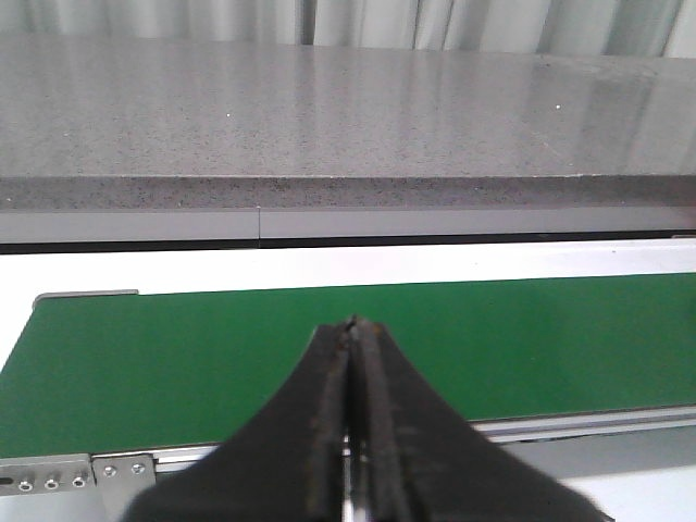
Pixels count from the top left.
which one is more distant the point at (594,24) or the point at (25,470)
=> The point at (594,24)
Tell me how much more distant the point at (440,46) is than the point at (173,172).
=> 586 millimeters
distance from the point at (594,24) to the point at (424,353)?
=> 1102 millimeters
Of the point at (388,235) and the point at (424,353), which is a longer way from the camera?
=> The point at (388,235)
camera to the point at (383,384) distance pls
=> 89 millimeters
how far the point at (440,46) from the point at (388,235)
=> 665 millimeters
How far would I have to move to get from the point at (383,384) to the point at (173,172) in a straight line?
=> 524 millimeters
